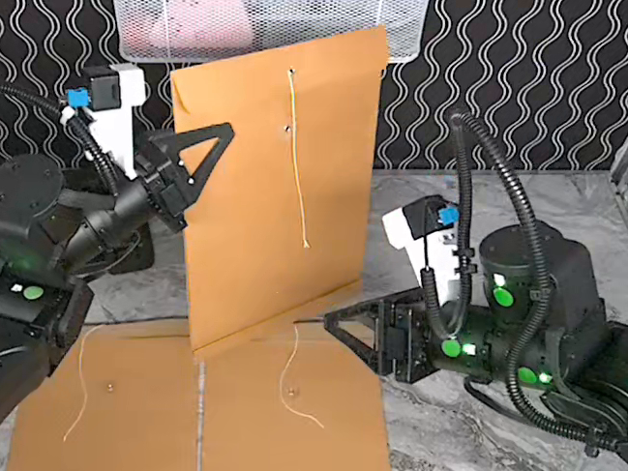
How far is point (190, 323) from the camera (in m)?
0.76
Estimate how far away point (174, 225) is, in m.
0.62
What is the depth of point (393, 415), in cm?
95.6
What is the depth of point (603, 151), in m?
1.24
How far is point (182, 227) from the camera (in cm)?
62.5
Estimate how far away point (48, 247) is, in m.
0.57
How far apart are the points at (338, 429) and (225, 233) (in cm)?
37.6
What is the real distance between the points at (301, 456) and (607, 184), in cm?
73.0
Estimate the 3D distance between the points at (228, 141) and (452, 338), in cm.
26.4
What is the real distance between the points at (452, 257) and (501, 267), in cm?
9.6
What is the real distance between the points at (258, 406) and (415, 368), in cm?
41.9
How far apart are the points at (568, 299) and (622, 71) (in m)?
0.79
